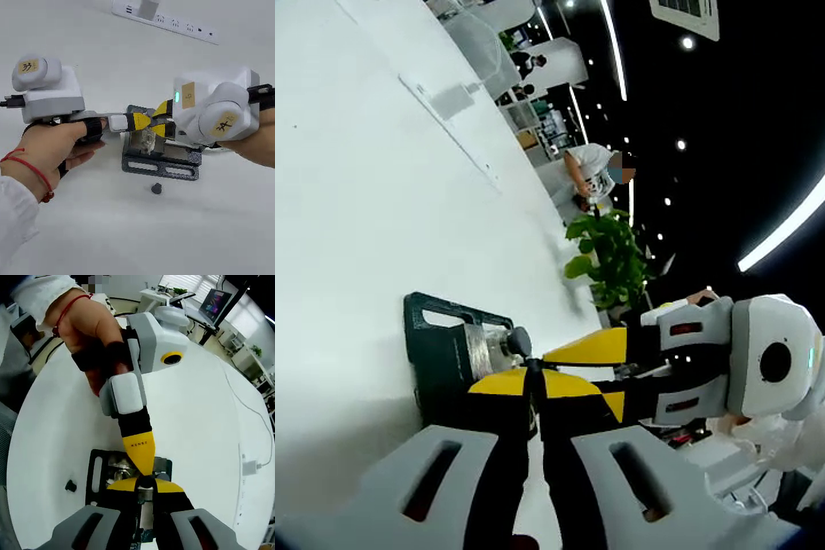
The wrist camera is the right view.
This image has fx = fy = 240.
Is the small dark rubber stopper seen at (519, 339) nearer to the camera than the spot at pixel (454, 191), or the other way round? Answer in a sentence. Of the spot at pixel (454, 191) and the small dark rubber stopper seen at (519, 339), the shallower in depth is the small dark rubber stopper seen at (519, 339).
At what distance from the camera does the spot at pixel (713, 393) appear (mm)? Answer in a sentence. The spot at pixel (713, 393) has a depth from the camera of 118mm.
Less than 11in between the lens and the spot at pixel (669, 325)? Yes.
